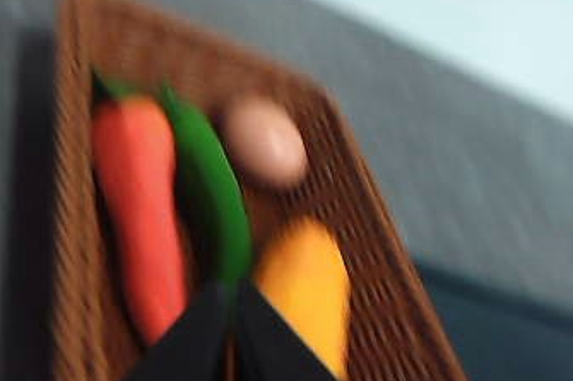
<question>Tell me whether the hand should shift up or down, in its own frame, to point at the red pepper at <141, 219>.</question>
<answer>Shift down.</answer>
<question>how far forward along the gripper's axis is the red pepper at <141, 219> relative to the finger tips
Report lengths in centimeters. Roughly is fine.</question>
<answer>That'd be 21 cm.</answer>
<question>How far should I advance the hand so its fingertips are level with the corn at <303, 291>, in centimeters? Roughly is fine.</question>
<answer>Around 19 cm forward.</answer>
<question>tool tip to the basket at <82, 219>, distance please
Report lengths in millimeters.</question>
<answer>It measures 180 mm.</answer>
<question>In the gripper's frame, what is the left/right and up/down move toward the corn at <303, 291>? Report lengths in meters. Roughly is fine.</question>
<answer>Aligning the claw with the corn at <303, 291> in the gripper frame takes 0.03 m to the right and 0.12 m down.</answer>
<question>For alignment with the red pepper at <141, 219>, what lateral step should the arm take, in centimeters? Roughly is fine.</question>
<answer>Best guess: 4 cm to the left.</answer>
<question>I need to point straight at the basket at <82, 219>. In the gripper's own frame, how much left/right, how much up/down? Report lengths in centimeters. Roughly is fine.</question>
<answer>Move the gripper 6 cm to the left and 7 cm down.</answer>
